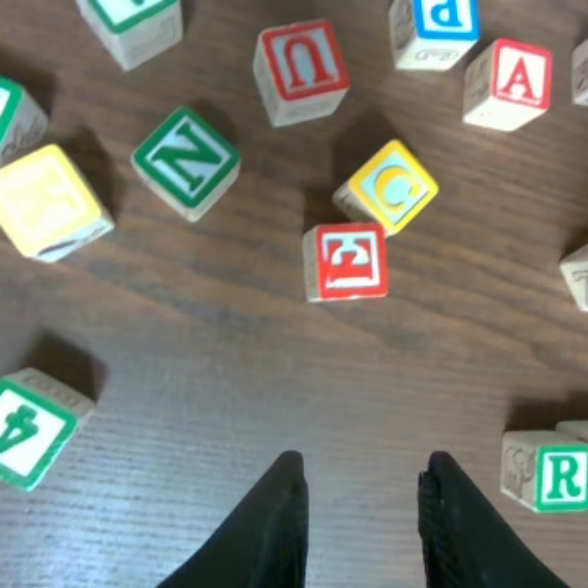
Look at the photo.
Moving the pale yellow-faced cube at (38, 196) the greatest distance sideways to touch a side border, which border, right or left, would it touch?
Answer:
right
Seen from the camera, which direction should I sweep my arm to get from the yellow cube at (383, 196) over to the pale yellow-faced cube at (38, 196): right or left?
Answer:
left
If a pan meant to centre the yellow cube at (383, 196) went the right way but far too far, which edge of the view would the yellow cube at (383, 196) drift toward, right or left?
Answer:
left
